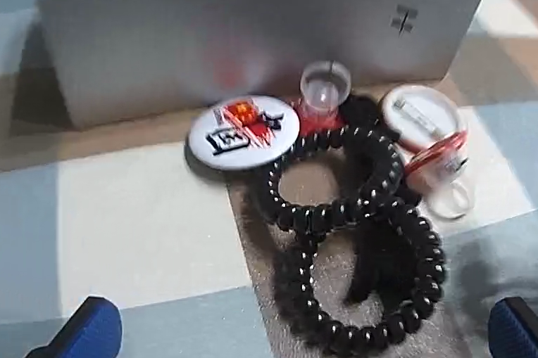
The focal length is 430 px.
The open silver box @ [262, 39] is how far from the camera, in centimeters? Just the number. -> 15.6
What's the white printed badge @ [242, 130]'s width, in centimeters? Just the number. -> 4.4
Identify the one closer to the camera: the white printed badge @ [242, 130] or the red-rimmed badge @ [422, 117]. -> white printed badge
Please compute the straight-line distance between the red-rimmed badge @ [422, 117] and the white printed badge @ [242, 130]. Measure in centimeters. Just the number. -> 8.2
